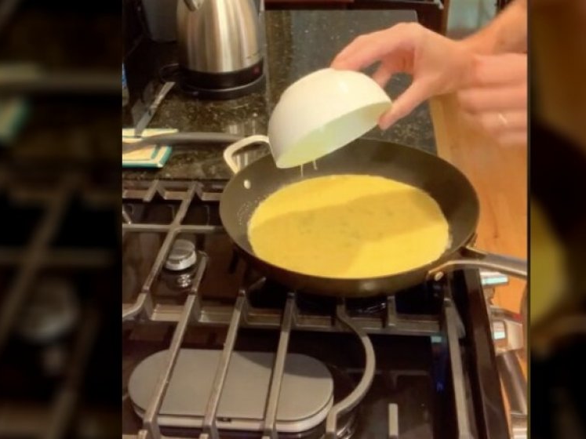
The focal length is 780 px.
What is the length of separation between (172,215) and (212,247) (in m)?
0.08

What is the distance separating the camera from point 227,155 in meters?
0.83

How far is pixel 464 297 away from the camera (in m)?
0.68

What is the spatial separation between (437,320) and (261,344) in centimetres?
15

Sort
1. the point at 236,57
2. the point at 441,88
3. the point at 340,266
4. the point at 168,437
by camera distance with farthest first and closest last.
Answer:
the point at 236,57, the point at 441,88, the point at 340,266, the point at 168,437

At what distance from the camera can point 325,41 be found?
1253mm

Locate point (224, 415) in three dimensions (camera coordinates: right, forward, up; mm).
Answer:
(-49, 560, -140)

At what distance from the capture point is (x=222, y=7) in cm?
103

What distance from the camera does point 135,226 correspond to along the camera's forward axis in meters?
0.77

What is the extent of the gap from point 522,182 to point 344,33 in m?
0.61

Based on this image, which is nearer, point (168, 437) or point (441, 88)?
point (168, 437)

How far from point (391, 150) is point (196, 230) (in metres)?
0.22

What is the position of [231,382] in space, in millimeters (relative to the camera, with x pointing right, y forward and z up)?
(-47, 594, -125)

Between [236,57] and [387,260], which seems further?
[236,57]

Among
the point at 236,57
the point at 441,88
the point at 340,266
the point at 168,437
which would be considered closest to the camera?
the point at 168,437

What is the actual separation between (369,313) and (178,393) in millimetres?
175

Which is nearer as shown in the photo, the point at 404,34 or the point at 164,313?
the point at 164,313

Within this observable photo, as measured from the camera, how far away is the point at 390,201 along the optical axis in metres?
0.78

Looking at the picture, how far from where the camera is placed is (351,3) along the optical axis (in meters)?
1.58

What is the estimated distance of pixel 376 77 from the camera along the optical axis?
90 cm

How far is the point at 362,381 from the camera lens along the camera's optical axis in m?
0.57

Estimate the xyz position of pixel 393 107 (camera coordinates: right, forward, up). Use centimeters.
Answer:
(10, 76, 11)

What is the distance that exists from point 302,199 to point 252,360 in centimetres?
22
